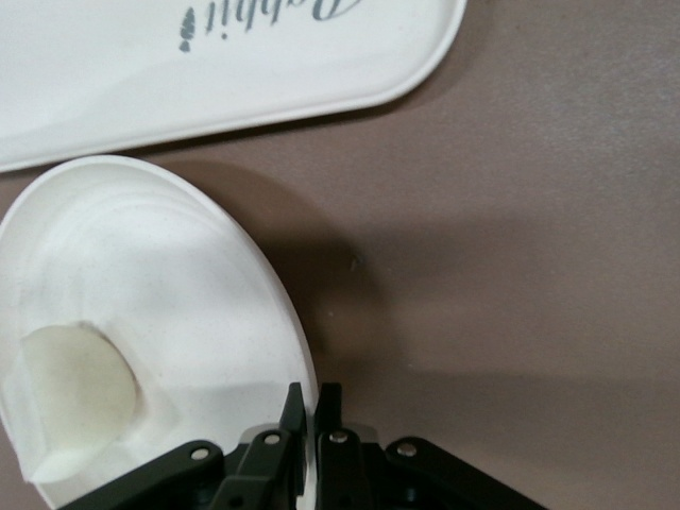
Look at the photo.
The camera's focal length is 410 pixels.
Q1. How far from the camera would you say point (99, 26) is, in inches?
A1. About 7.2 in from the camera.

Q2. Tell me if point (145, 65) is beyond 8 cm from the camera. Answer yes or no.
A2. yes

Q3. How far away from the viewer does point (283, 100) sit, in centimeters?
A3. Approximately 15.9 cm.

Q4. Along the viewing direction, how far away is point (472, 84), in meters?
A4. It's roughly 0.139 m from the lens.

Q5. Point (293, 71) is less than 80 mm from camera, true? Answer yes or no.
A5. no

